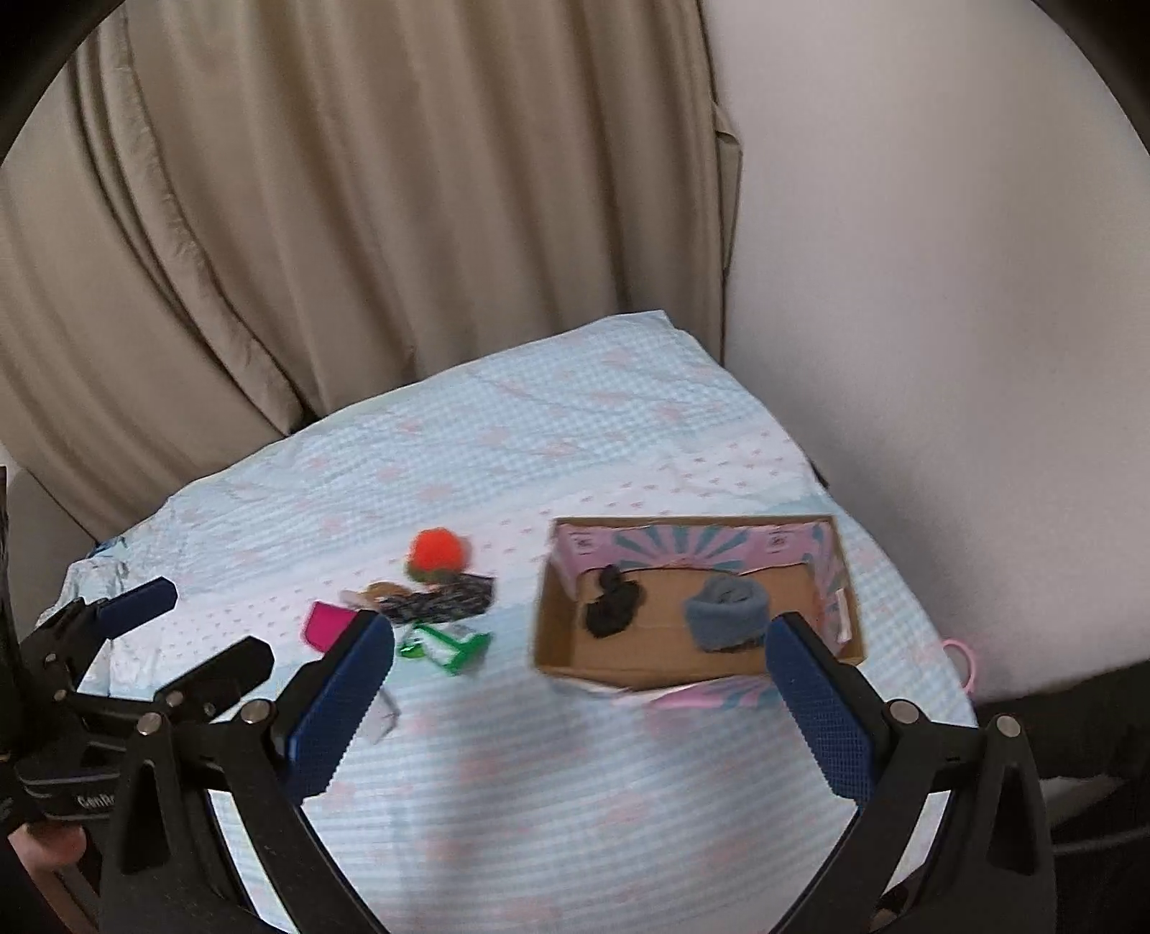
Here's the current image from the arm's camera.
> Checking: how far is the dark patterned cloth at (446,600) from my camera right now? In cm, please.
Close to 49.2 centimeters.
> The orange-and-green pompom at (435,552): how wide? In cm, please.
I'd estimate 7.9 centimeters.
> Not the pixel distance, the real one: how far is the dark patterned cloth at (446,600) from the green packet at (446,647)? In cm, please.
Roughly 6.2 centimeters.
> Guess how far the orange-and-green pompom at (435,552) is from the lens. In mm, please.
Roughly 513 millimeters.
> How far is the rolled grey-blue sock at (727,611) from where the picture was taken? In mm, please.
Depth: 392 millimeters.
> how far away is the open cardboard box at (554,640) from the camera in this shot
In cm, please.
The open cardboard box at (554,640) sits about 42.4 centimeters away.
